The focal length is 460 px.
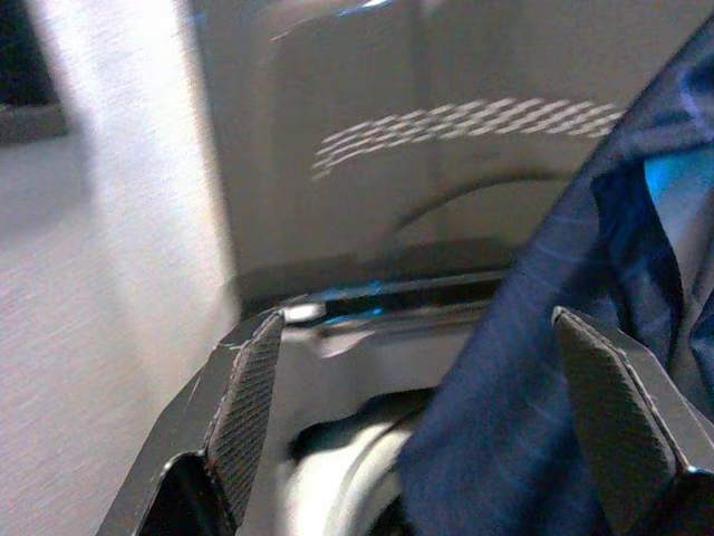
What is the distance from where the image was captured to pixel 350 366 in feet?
1.207

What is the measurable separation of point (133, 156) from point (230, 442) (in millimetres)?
461

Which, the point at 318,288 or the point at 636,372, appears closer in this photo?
the point at 636,372

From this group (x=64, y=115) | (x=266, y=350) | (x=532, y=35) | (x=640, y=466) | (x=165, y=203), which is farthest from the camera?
(x=165, y=203)

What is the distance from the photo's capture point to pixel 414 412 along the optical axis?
427 millimetres

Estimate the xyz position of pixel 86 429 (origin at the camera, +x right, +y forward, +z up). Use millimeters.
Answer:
(-235, 385, -140)

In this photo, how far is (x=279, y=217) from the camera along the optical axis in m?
0.353

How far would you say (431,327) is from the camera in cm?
37.4

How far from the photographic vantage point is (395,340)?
0.372 meters

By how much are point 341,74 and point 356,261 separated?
5.71 inches

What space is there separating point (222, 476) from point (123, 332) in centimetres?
46.4

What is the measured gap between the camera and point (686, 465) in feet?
0.216

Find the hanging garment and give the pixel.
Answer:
[519, 374]

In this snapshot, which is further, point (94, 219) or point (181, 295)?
point (181, 295)

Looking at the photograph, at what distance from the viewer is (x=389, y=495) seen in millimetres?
414

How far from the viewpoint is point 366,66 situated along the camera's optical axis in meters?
0.319

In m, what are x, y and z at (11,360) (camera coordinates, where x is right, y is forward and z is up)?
(-0.237, 0.306, -0.064)

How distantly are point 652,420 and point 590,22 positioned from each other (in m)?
0.344
